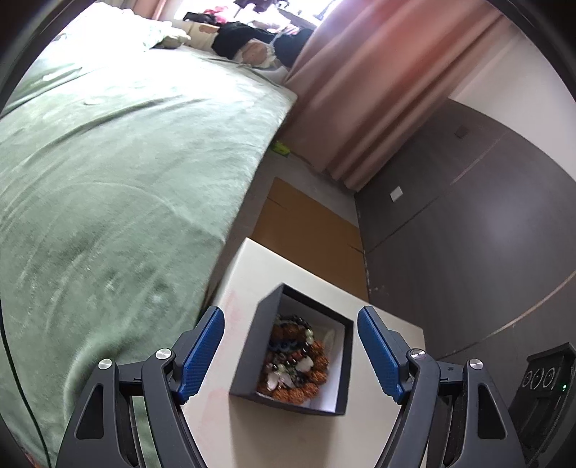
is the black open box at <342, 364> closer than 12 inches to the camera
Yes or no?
yes
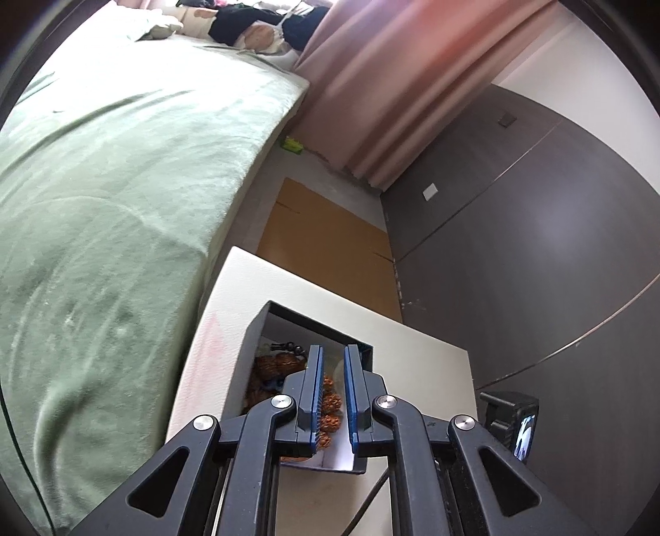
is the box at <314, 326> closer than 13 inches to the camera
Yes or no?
yes
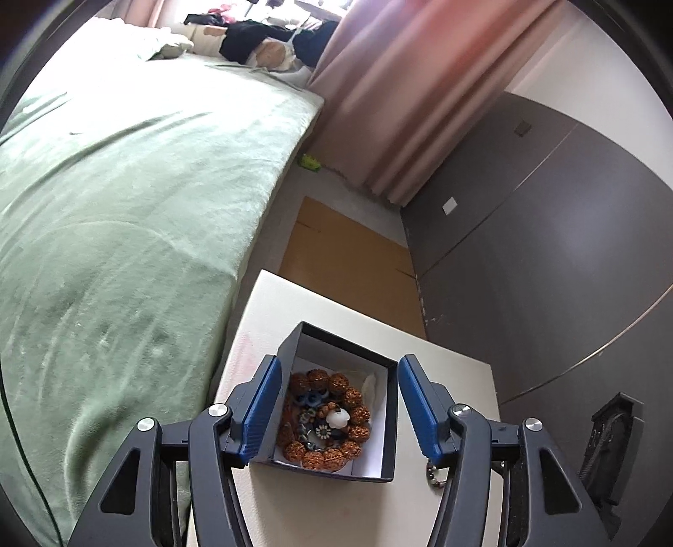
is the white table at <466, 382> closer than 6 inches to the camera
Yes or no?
no
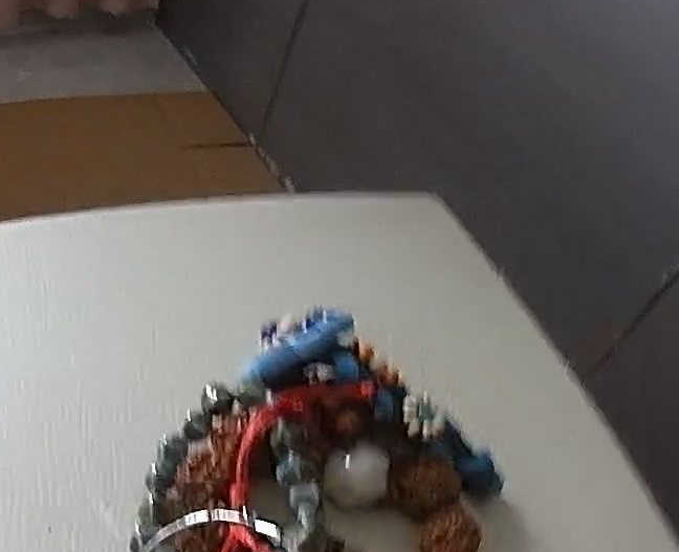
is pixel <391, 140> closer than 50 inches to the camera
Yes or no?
yes
